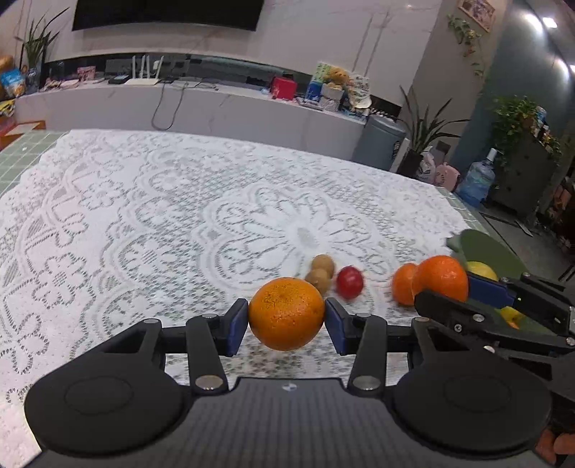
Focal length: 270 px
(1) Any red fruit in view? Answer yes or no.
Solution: Yes
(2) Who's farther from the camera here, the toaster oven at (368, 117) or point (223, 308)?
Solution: Not in frame
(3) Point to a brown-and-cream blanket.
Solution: Brown-and-cream blanket not visible
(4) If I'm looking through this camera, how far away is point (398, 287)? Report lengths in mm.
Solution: 269 mm
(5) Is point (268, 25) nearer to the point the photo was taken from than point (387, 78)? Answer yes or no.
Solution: Yes
